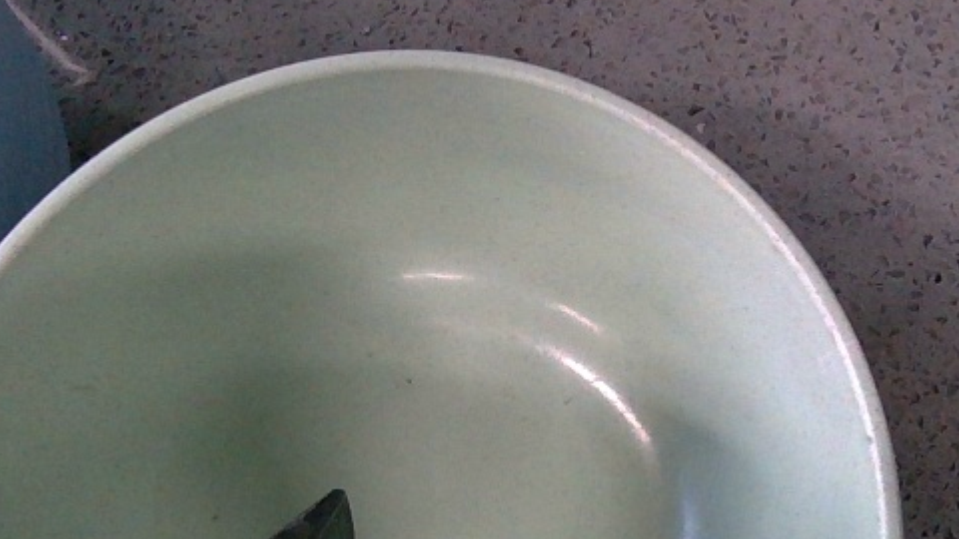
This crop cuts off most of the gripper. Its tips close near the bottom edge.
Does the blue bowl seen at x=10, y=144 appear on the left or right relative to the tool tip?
Left.
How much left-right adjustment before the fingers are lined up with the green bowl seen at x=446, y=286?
Left by 3.7 cm.
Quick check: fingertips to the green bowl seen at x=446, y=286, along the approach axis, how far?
About 6.1 cm.
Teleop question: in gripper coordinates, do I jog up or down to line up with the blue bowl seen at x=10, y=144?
Up.
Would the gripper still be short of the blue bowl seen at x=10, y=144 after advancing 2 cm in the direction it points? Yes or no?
Yes.
